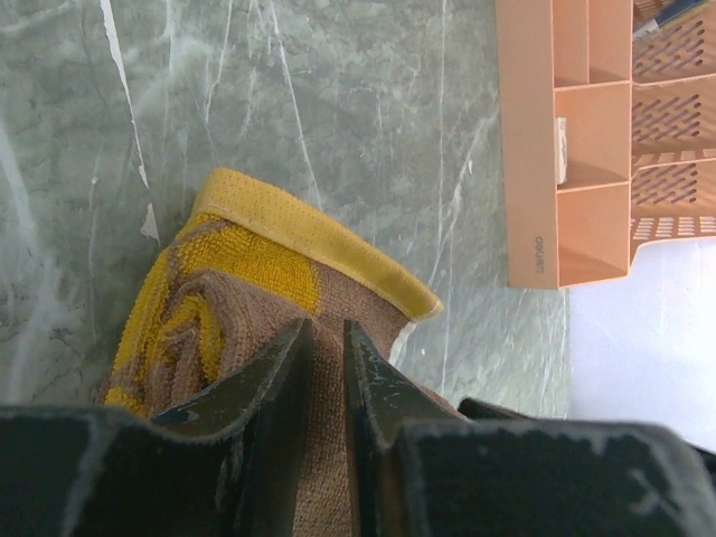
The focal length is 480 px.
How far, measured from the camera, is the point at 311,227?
16.3 cm

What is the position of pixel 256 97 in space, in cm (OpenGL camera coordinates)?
(-3.7, 6.2, -17.5)

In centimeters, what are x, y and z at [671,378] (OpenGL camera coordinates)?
(43.5, -15.3, -67.5)

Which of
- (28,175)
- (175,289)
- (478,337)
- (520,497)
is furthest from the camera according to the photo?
(478,337)

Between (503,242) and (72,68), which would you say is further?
(503,242)

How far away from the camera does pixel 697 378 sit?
0.657 meters

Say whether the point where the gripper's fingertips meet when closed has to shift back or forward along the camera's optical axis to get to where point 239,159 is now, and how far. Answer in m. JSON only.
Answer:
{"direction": "forward", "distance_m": 0.021}

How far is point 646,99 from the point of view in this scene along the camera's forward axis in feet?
1.962

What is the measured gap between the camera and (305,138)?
0.198 metres

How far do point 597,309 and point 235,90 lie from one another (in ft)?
2.201

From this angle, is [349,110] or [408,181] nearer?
[349,110]

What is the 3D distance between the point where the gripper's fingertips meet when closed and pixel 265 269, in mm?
28

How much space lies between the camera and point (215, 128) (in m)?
0.160

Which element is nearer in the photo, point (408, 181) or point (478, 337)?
point (408, 181)

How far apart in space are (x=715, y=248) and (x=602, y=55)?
36.6 cm

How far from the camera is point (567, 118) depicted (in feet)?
1.326

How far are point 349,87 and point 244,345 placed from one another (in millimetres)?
143

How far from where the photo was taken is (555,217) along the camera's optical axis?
398mm

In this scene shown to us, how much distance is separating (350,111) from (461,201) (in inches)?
5.48

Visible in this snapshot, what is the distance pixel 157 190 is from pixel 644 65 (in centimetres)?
62.5

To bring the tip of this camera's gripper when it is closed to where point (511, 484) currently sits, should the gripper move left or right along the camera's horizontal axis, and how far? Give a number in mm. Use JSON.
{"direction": "right", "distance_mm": 20}

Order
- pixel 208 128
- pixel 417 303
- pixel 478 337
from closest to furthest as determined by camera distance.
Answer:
pixel 208 128 → pixel 417 303 → pixel 478 337

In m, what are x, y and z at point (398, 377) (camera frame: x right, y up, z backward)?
(0.008, -0.022, -0.096)

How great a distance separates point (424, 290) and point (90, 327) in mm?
127

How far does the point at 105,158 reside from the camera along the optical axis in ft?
0.425

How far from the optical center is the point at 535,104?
0.384 m

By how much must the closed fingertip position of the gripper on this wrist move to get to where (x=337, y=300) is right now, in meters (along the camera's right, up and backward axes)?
(0.003, 0.007, -0.029)
